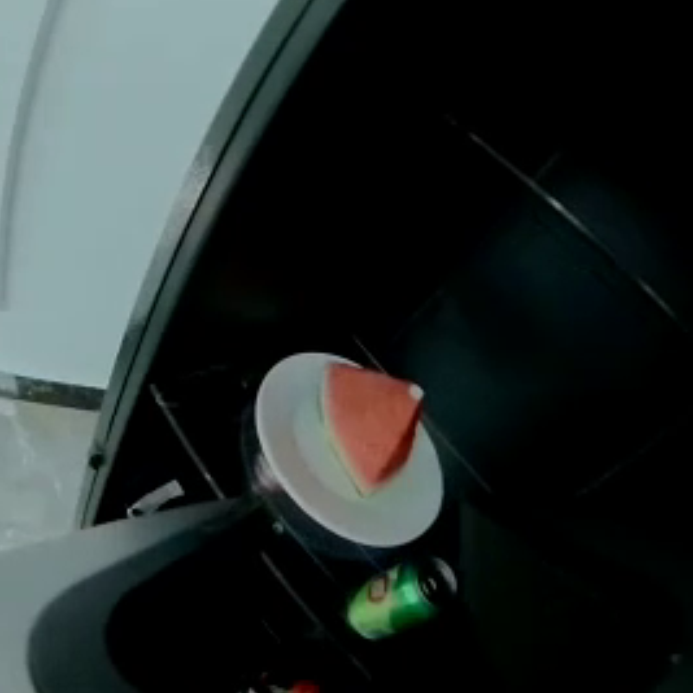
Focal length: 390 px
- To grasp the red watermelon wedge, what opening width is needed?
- About 2.3 inches
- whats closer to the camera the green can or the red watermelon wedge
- The red watermelon wedge
